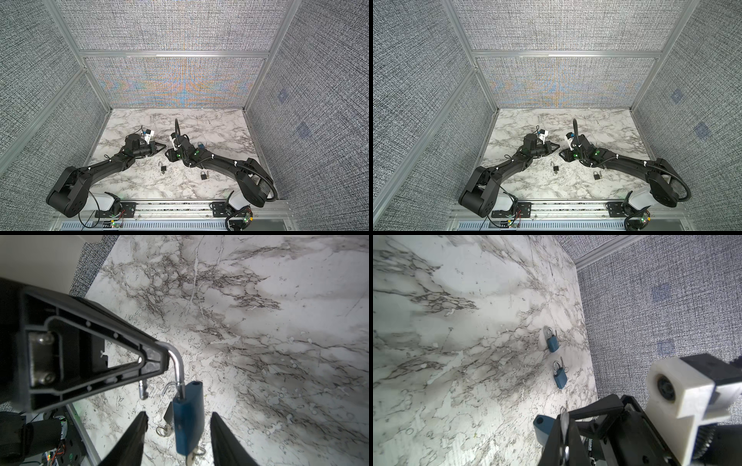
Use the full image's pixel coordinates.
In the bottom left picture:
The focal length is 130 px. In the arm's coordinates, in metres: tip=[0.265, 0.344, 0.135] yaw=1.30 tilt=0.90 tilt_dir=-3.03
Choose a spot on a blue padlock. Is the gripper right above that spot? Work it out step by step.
Blue padlock: pixel (188, 421)
Spot straight below the gripper: (178, 419)
Offset right in the image ≈ 0.010 m
Offset up in the image ≈ 0.001 m
Image right, in the arm's axes = (cos(yaw), sin(yaw)) = (cos(1.30), sin(1.30)) = (0.267, 0.964)
Image up, in the arm's axes = (-sin(yaw), cos(yaw)) = (-0.964, 0.267)
Move = offset right * image right + offset up * image up = 0.010 * (0.267, 0.964) + 0.001 * (-0.964, 0.267) = (0.002, 0.010) m
Target = tip + move = (0.265, 0.344) + (0.002, 0.010) = (0.267, 0.354) m
Length of the move = sqrt(0.002^2 + 0.010^2) = 0.010 m
Lined up (within 0.02 m)? 0.010 < 0.02, so yes
